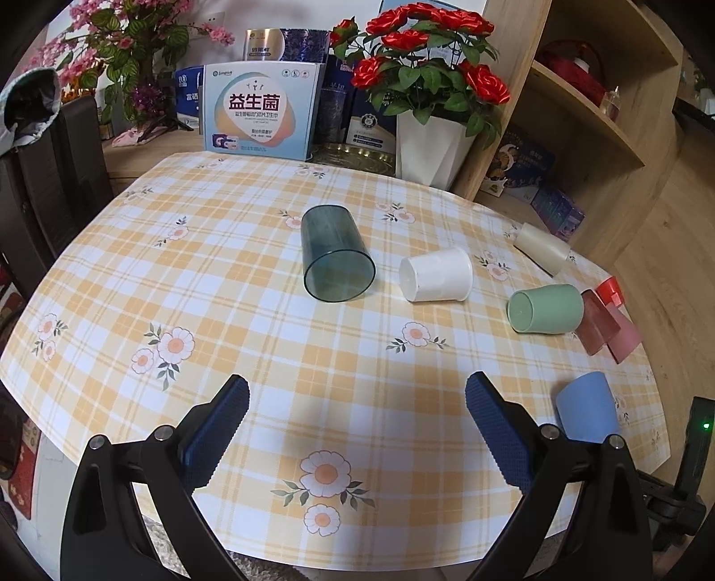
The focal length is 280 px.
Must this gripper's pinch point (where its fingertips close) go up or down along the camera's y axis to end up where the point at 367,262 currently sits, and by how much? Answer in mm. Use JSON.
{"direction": "up", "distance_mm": 66}

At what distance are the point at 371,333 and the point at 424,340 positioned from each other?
0.057m

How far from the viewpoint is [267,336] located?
0.795 feet

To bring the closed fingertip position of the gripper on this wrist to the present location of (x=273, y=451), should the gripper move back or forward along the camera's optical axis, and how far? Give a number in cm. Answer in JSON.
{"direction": "forward", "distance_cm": 4.8}

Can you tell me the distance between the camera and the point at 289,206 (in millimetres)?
385

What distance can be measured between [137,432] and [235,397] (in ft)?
0.524

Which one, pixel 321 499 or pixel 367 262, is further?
pixel 367 262

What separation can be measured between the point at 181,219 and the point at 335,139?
49.1cm

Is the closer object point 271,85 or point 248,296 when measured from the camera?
point 248,296

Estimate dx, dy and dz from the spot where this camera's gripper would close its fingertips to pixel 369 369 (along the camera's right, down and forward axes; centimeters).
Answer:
(1.3, 3.1, 11.2)

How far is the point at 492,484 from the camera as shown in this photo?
0.603 ft

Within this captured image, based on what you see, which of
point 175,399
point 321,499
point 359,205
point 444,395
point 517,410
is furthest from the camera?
point 359,205

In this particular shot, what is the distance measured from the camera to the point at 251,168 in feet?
1.477

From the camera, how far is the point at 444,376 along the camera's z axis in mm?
253

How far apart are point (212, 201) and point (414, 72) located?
1.176ft

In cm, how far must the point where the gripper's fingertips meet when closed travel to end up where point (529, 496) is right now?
9.8

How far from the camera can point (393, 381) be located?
240 millimetres

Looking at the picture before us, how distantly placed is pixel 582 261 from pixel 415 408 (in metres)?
0.643

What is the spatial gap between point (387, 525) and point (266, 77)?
709 mm

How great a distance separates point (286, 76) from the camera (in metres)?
0.413

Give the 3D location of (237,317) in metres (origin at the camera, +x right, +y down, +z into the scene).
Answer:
(-0.114, 0.019, 0.248)

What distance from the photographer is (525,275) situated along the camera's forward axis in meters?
0.409

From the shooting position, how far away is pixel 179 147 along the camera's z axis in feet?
1.829

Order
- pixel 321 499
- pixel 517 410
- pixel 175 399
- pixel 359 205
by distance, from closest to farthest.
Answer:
1. pixel 517 410
2. pixel 321 499
3. pixel 175 399
4. pixel 359 205

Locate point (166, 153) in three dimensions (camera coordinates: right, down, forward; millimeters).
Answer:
(-504, -384, 531)

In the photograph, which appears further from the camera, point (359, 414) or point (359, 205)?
point (359, 205)

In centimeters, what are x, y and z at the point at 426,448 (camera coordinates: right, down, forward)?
(6.0, 12.8, 20.2)
